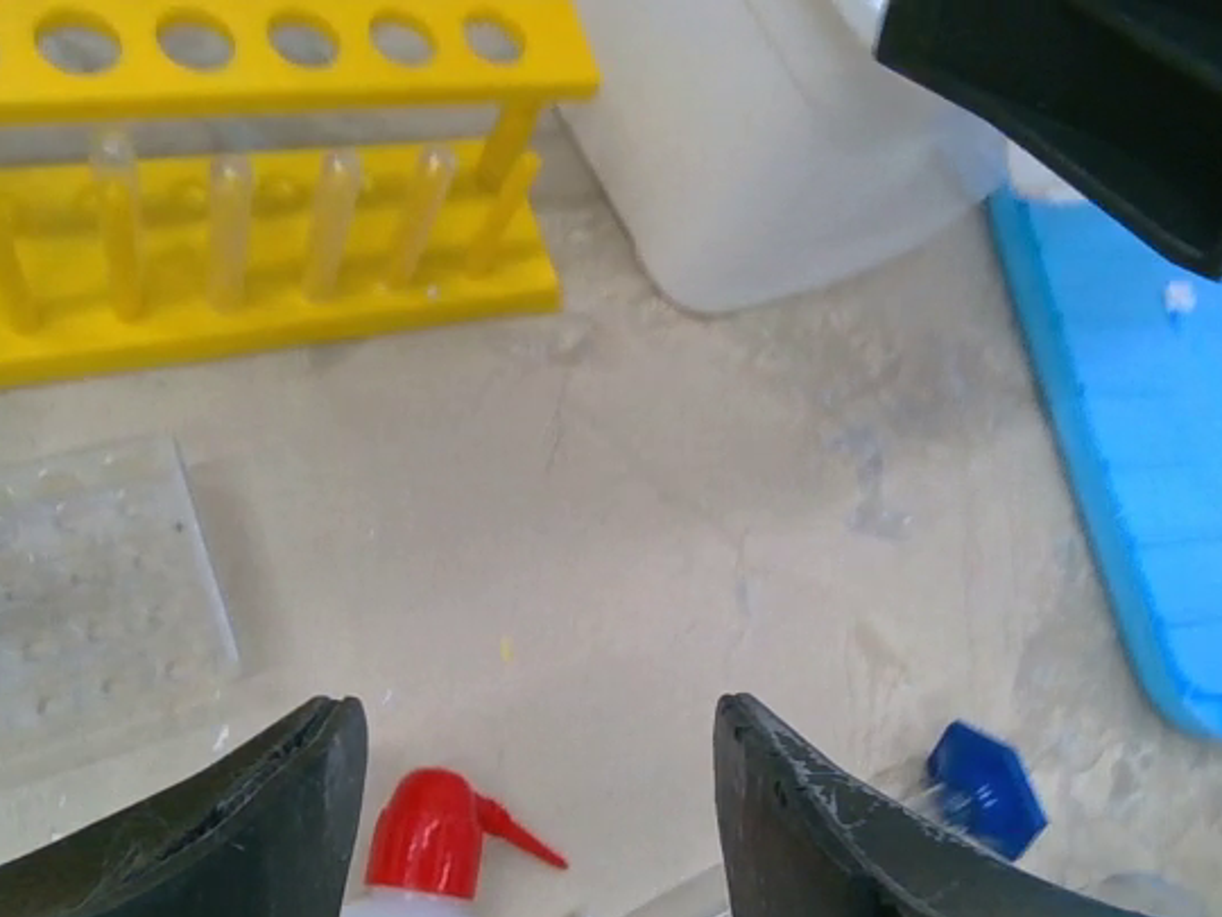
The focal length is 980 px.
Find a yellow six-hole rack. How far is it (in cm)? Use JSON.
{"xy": [75, 270], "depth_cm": 32.8}
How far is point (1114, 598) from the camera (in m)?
0.475
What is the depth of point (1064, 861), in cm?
42.3
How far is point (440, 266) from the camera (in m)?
0.380
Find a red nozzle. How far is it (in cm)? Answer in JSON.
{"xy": [435, 820], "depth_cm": 29.3}
